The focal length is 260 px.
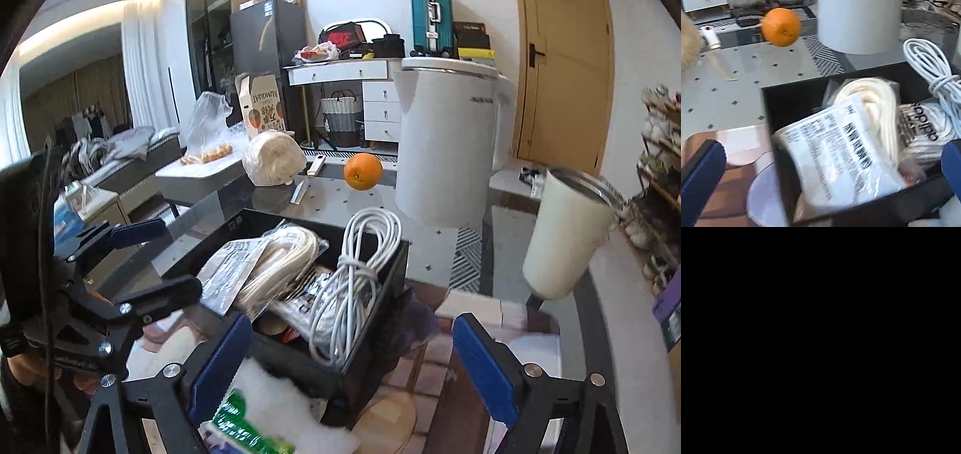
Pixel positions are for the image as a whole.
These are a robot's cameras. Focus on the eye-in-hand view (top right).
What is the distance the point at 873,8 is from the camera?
0.349 meters

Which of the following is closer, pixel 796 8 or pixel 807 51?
pixel 807 51

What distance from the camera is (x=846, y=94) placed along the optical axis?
198mm

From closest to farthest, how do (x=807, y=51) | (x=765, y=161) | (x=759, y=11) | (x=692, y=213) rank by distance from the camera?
1. (x=692, y=213)
2. (x=765, y=161)
3. (x=807, y=51)
4. (x=759, y=11)

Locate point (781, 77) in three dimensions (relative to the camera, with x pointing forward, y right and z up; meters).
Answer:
(0.350, -0.054, 0.048)

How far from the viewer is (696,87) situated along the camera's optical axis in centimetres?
33.4

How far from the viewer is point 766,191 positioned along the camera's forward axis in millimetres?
214

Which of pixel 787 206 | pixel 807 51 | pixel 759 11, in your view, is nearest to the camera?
pixel 787 206

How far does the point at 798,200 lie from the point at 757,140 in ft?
0.408

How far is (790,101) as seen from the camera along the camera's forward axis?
0.696 feet

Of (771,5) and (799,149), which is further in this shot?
(771,5)

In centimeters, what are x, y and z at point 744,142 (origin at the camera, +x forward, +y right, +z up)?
(25.8, -7.9, -3.1)

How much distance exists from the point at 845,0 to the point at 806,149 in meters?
0.259

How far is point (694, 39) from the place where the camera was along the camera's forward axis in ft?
1.252

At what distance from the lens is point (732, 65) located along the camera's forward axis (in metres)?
0.376

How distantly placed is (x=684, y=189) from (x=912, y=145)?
159 millimetres

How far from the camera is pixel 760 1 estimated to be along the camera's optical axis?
68.55 inches

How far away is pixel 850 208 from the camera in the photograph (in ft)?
0.403

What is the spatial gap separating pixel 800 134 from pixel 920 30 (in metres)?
0.389

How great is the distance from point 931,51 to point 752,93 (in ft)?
0.720

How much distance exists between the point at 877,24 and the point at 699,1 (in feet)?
5.721

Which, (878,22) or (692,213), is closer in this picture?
(692,213)

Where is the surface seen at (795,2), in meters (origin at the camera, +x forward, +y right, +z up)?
(1.796, -0.200, 0.826)
